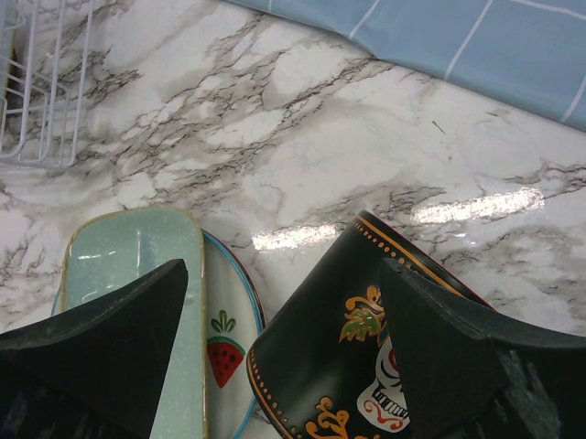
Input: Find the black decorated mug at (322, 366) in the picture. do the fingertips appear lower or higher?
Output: The fingertips are higher in the picture.
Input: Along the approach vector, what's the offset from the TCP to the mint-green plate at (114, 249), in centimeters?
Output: 9.4 cm forward.
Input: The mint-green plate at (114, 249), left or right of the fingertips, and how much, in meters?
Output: 0.143 m left.
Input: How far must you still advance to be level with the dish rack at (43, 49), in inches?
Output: 13.2 in from the fingertips.
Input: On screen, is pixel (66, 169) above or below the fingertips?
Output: Pixel (66, 169) appears above the fingertips in the image.
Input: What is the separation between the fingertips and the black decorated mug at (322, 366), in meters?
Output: 0.058 m from the fingertips.
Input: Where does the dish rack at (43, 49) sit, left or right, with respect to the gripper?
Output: It's left for the dish rack at (43, 49).
